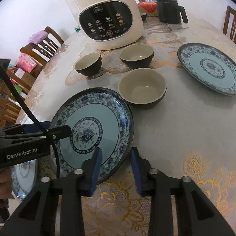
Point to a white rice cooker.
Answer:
(110, 21)

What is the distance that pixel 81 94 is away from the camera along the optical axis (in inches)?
7.07

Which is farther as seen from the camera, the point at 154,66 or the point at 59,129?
the point at 154,66

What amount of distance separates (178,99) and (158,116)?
0.040 metres

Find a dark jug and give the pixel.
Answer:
[170, 10]

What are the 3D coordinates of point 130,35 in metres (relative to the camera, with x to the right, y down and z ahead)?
(0.030, -0.190, 0.204)

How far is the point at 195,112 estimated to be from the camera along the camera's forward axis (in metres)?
0.121

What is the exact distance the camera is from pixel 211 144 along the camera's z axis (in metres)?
0.097

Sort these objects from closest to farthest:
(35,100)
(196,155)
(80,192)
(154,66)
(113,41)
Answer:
(80,192), (196,155), (154,66), (113,41), (35,100)

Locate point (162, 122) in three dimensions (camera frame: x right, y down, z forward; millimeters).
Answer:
(55, 6, 131)

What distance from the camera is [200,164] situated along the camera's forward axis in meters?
0.093

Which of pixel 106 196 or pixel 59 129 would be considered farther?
pixel 59 129

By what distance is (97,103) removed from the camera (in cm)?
16.7

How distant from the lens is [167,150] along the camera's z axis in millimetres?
115

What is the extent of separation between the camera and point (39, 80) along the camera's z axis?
13.72 inches

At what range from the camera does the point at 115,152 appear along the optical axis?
4.92 inches

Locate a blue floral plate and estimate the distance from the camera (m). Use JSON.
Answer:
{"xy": [96, 130], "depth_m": 0.150}

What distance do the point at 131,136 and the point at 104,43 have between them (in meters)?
0.226

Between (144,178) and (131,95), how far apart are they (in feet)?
0.358

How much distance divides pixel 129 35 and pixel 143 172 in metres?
0.264
